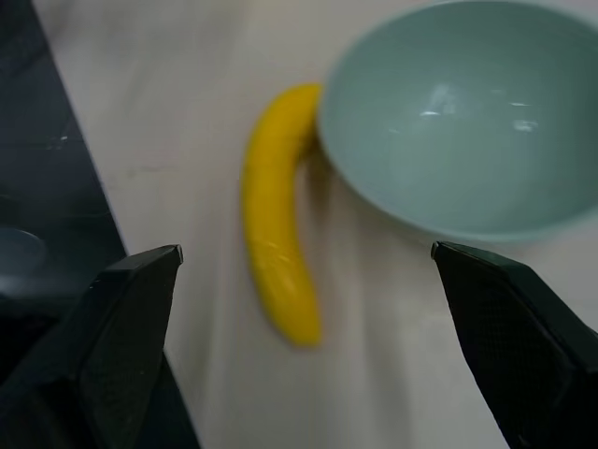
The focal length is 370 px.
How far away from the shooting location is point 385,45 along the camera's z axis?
0.191 meters

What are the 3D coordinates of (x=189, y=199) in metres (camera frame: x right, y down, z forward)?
(-0.067, -0.016, 0.236)

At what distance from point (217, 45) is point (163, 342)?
28.0cm

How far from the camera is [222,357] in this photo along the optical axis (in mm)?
186

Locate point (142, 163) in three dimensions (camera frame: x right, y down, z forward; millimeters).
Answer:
(-108, -44, 263)

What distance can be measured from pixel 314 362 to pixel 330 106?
126 mm

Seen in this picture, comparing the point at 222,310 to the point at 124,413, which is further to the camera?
the point at 222,310

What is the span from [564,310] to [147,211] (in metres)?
0.229

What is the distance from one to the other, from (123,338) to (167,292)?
0.089 feet

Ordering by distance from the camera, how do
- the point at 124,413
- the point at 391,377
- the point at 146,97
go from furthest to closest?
the point at 146,97, the point at 391,377, the point at 124,413

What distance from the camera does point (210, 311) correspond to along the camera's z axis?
0.651 feet

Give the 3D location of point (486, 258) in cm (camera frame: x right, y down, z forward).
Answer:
(4.2, 0.8, 8.1)

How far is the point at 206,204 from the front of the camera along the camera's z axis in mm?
231

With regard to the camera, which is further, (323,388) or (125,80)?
(125,80)

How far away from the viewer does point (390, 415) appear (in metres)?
0.160

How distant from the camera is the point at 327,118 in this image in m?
0.184

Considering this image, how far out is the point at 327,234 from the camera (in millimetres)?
204

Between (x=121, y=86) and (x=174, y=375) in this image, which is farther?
(x=121, y=86)

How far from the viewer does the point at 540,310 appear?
6.3 cm

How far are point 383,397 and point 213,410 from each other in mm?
80

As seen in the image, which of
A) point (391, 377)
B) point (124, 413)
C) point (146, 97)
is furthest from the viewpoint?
point (146, 97)

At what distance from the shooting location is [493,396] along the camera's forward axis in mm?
75
